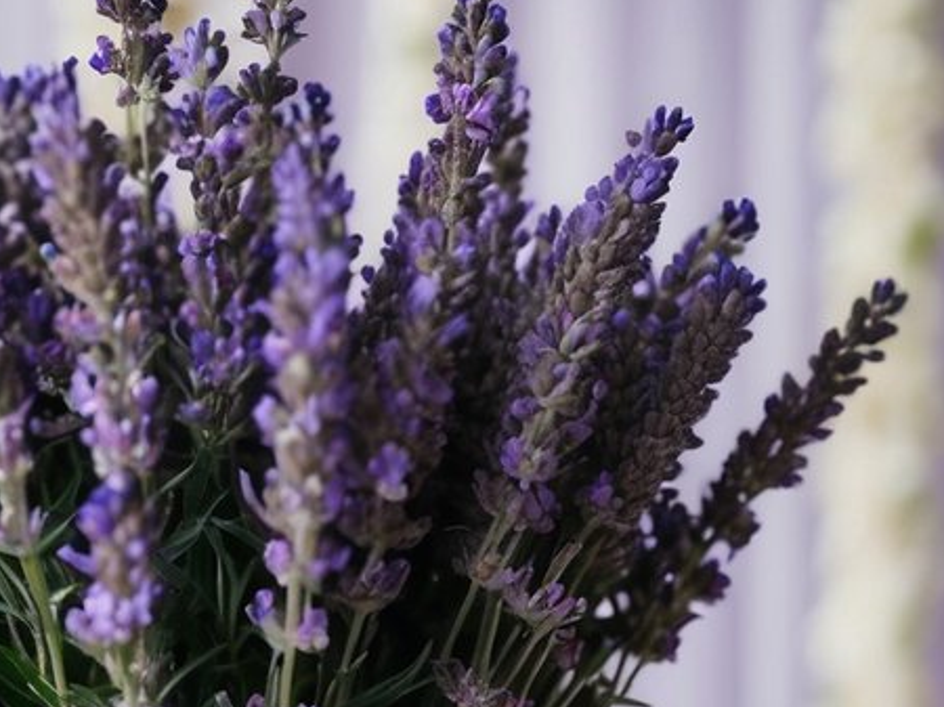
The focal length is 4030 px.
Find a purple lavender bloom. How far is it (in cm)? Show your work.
Position in the image: (307, 387)
Edge pixels: (301, 647), (311, 91)
Size in the image = sqrt((311 - 301)^2 + (647 - 91)^2) = 556 px
Real size: about 9.2 cm
Distance from the camera = focal length * real size / size in the image = 4030 * 9.2 / 556 = 66.7 cm
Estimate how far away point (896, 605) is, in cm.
146.6
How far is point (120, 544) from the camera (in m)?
0.668
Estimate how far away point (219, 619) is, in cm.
72.0
